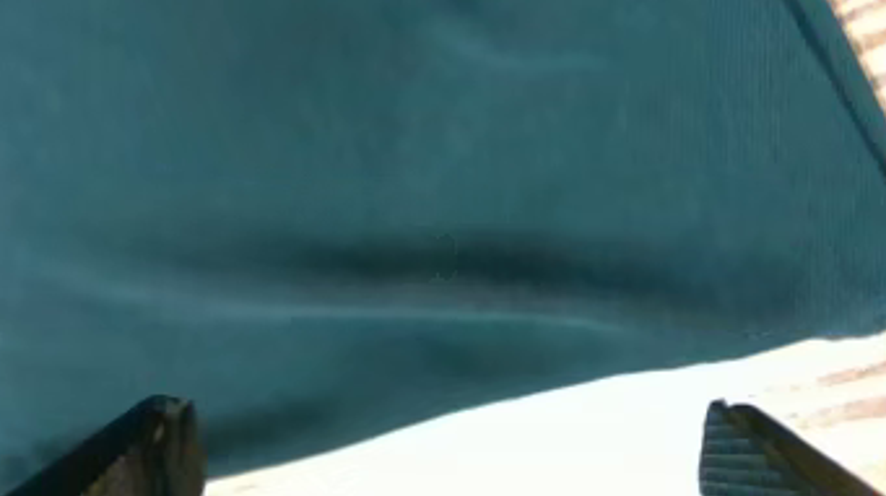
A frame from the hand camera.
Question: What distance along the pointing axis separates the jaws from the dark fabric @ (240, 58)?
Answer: Approx. 5 inches

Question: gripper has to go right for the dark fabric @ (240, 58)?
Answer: No

